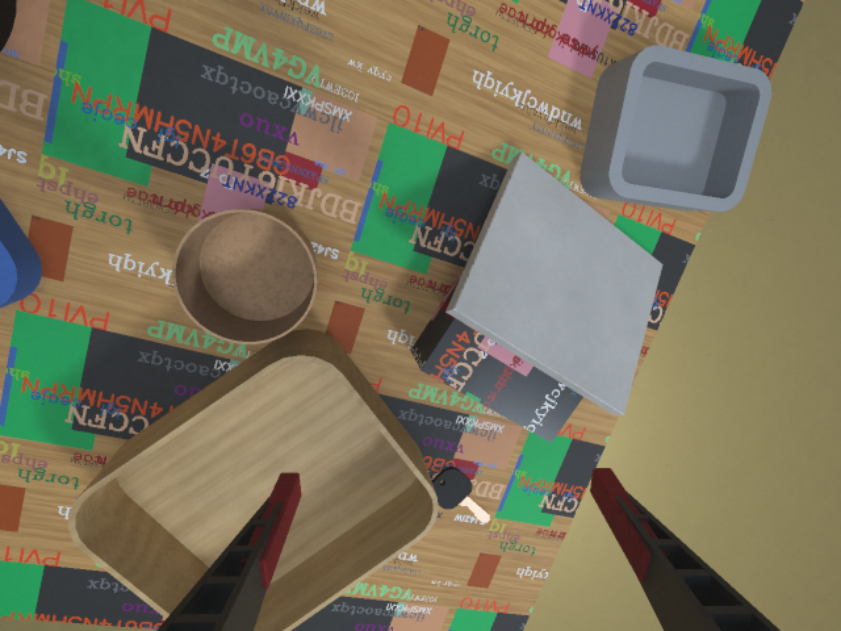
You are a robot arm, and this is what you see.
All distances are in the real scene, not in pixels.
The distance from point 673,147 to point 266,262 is 9.7 inches.
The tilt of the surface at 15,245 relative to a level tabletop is 90°.
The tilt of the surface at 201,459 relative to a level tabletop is 0°.
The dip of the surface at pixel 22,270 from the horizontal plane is 89°.
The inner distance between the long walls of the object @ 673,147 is 2.4 inches.
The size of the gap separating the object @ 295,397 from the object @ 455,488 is 0.4 inches.
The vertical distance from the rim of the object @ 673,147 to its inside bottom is 0.9 inches.
